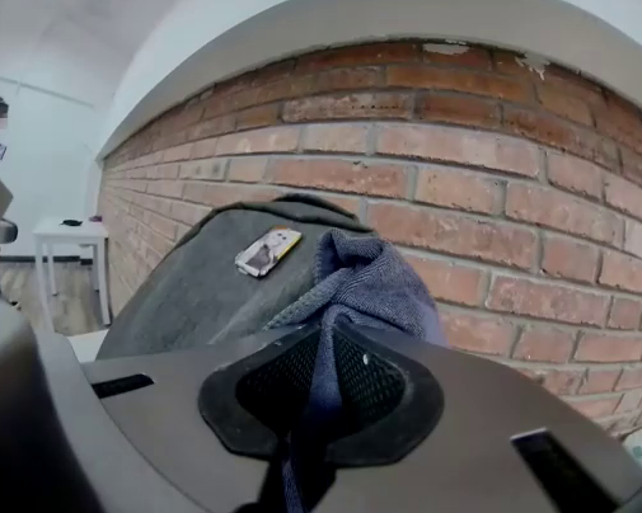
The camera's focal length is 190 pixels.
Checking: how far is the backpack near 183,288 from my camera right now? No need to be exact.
17 cm.
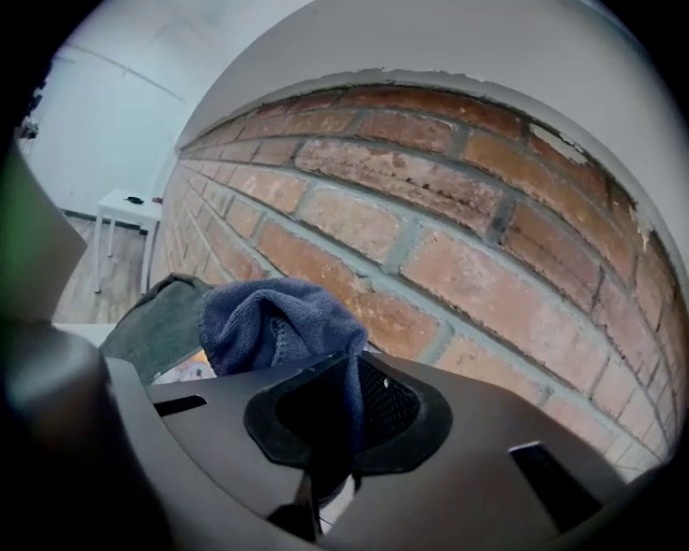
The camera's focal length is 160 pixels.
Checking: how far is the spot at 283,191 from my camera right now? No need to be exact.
18 cm.
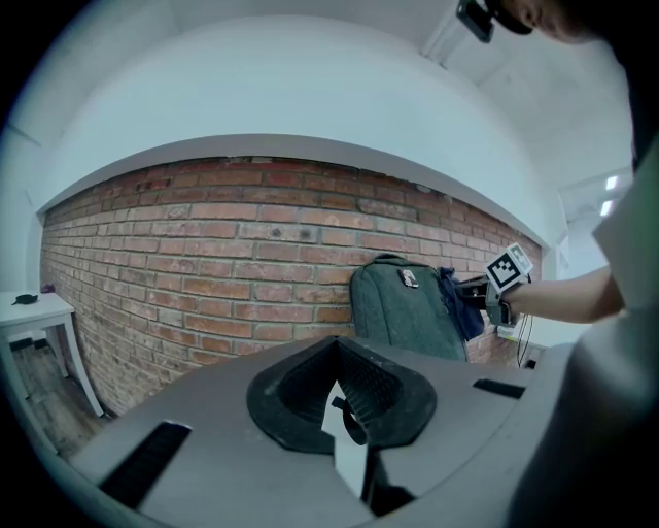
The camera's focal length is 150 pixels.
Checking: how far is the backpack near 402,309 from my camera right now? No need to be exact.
30 cm.
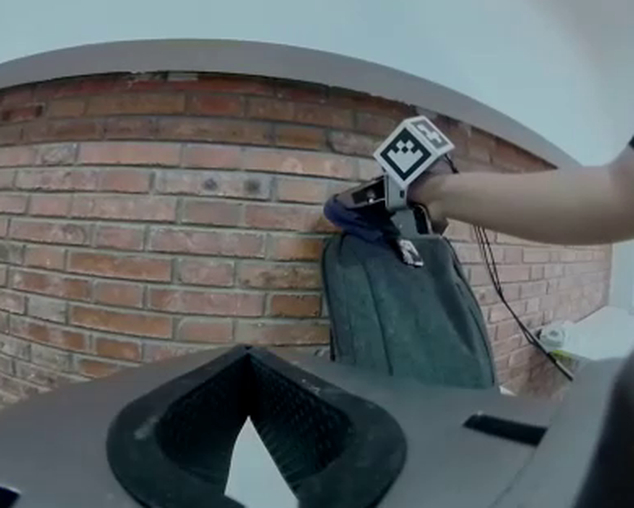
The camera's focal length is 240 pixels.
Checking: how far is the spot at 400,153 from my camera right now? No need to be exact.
32 cm.
